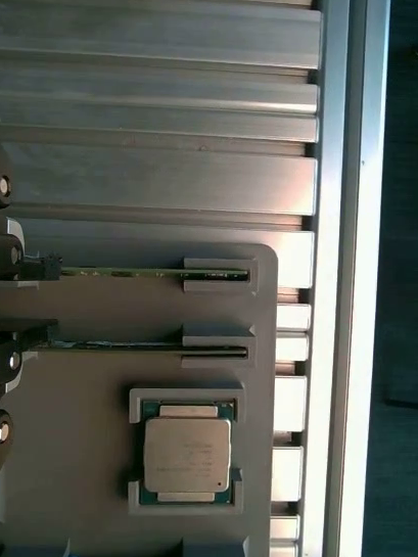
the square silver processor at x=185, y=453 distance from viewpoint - 19.8 cm
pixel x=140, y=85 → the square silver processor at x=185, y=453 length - 19.2 cm
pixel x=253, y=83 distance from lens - 21.8 cm
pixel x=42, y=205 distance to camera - 21.1 cm
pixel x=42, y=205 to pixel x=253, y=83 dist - 13.1 cm
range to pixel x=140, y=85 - 21.4 cm
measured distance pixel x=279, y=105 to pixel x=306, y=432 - 18.1 cm
